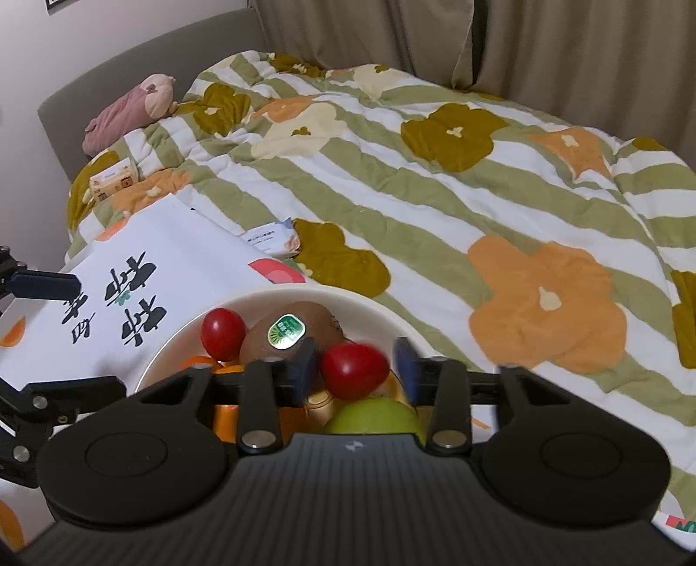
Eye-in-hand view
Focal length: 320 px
Out of the surface at <557, 173> and the surface at <290, 333>, which is closer in?
the surface at <290, 333>
The surface at <434, 288> — depth, in cm?
approx. 44.4 cm
Distance of the surface at <546, 198> from the lens, in cm?
approx. 49.1 cm
What's the distance to the surface at <273, 162> from the camera position, in cm?
approx. 73.7 cm
Given the surface at <242, 350> and the surface at <451, 105>, return the one farther from the camera.
the surface at <451, 105>
